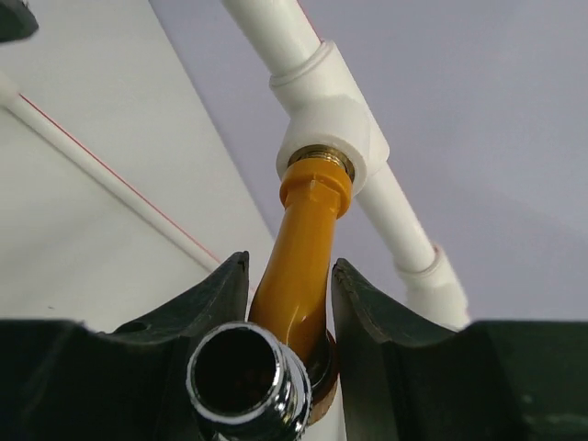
**is the surface at <373, 329> behind the surface at <319, 348> depth-wise
Yes or no?**
No

**is the surface at <480, 246> behind the surface at <22, 288> depth-wise
Yes or no?**
Yes

**is the surface at <112, 329> behind the surface at <571, 227> depth-wise
Yes or no?**
No

**Does the surface at <170, 272> lie beyond 100 centimetres of the camera? Yes or no?**
No

**How long would a straight line from the surface at <373, 329> to the surface at <571, 227> be? A rough figure will do.**
69 centimetres

